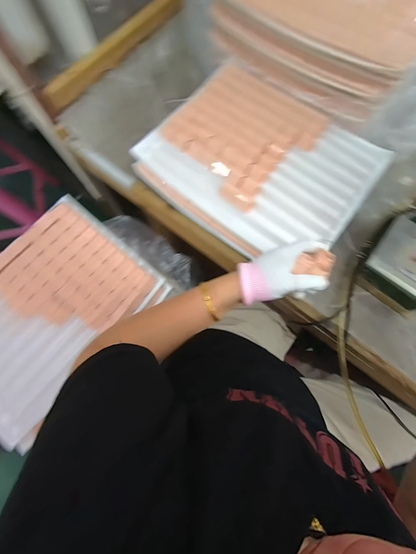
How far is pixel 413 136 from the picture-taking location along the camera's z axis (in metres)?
0.484

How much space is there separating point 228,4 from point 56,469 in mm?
691

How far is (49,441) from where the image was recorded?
192 mm

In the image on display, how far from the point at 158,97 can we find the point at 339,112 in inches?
15.99

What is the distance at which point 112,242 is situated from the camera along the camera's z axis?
1.676 feet

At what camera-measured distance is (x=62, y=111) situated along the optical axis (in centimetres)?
51.9

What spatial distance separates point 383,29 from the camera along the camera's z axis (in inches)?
15.15

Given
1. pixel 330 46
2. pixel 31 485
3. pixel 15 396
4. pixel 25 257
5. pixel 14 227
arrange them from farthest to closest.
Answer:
1. pixel 14 227
2. pixel 25 257
3. pixel 15 396
4. pixel 330 46
5. pixel 31 485

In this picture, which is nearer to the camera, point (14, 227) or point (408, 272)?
point (408, 272)

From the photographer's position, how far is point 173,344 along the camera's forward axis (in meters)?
0.328

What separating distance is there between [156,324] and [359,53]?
0.549 m

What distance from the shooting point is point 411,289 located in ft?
1.329

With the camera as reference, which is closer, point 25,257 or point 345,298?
point 345,298

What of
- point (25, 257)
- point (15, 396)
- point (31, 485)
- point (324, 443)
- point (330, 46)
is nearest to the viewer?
point (31, 485)

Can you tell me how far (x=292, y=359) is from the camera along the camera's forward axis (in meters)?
0.798

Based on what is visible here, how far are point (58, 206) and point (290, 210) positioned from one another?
0.499 m

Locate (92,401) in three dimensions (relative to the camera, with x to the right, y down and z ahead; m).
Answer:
(-0.116, 0.125, 0.239)

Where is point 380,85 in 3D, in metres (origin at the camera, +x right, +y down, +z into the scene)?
(0.290, -0.322, 0.399)

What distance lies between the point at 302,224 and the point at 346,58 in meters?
0.282

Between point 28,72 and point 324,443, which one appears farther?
point 28,72

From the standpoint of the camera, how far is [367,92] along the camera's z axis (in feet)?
1.358

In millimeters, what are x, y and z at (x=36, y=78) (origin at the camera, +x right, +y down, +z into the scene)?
(-332, -385, 461)
